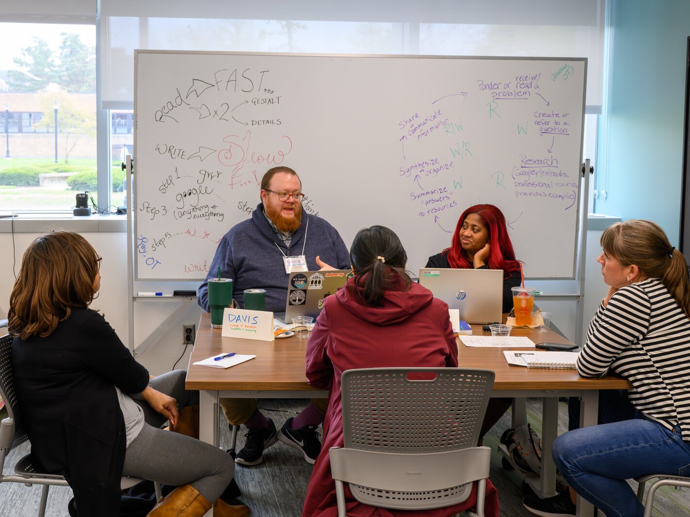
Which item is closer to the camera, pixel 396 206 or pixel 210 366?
pixel 210 366

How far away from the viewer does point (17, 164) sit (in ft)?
13.9

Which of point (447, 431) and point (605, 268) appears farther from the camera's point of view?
point (605, 268)

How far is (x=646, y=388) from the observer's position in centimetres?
211

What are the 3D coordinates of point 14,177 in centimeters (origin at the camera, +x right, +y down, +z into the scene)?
(-209, -51, 423)

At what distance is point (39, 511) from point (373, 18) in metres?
3.19

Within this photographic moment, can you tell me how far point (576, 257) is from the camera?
4077 millimetres

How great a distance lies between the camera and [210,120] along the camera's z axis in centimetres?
371

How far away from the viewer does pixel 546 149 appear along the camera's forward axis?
13.0 feet

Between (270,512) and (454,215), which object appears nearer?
(270,512)

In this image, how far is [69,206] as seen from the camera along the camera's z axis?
4.28 metres

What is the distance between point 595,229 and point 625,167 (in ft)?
1.40

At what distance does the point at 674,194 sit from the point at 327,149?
1.94 m

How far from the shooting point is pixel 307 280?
262 centimetres

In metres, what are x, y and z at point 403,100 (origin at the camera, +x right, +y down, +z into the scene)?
(0.33, -0.90, 3.84)

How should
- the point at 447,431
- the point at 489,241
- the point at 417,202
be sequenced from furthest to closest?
the point at 417,202
the point at 489,241
the point at 447,431

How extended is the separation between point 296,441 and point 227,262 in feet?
3.03

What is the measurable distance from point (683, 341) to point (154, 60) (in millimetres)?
2925

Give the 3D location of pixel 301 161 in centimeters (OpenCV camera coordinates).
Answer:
(-24, -55, 381)

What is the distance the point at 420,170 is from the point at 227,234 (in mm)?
1206

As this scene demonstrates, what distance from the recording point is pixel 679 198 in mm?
3689

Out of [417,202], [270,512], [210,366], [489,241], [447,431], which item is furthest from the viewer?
[417,202]

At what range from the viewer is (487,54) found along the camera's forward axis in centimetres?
417
